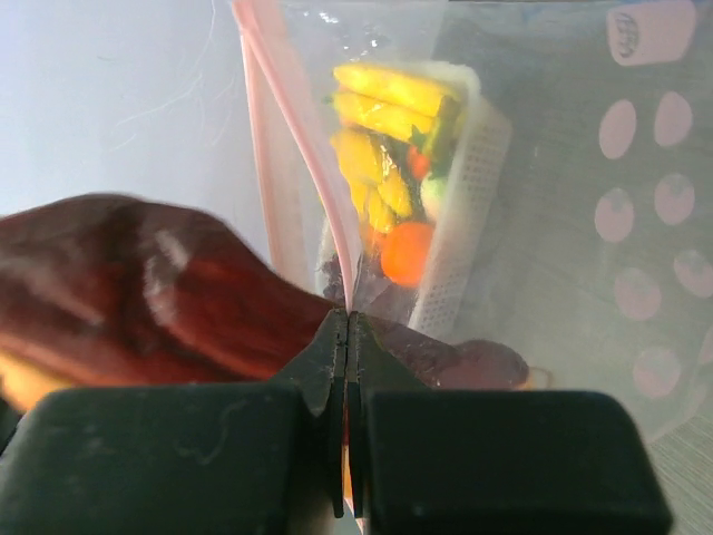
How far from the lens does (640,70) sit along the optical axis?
38.5cm

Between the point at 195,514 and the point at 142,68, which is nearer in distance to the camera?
the point at 195,514

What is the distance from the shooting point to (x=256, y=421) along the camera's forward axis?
0.112 ft

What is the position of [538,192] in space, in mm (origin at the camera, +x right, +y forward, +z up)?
(193, 466, 80)

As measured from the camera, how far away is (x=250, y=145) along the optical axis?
0.650 meters

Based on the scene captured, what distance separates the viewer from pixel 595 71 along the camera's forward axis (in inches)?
16.44

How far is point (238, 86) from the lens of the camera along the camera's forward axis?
0.607 metres

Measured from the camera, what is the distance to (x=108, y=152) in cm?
57.3

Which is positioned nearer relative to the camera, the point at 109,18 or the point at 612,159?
the point at 612,159

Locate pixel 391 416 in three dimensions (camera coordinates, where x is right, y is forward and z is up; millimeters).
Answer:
(3, 35, -12)

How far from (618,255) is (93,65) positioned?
0.620m

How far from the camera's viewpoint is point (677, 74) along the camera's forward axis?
35.7 centimetres

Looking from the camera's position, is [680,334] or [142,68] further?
[142,68]

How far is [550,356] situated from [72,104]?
24.79 inches

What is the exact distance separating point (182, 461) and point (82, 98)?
641 mm

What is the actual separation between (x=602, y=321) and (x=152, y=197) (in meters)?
0.587

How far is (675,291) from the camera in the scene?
35.2cm
